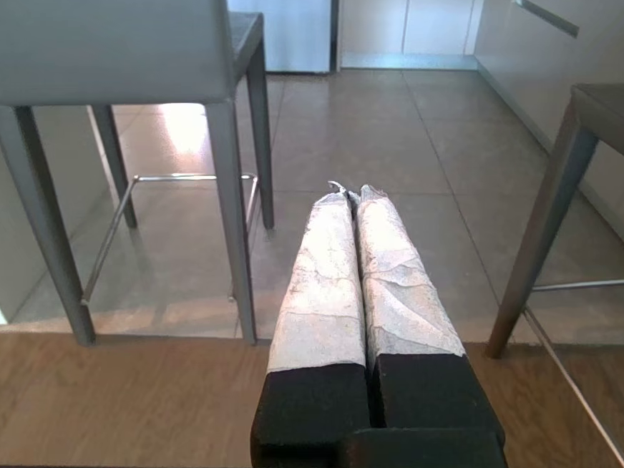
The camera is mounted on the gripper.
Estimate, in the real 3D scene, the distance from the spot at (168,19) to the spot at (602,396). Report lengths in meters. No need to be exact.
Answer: 1.01
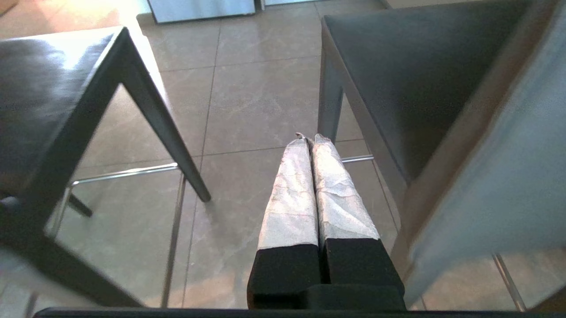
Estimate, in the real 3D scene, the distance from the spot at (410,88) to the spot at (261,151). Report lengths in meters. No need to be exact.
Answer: 0.77
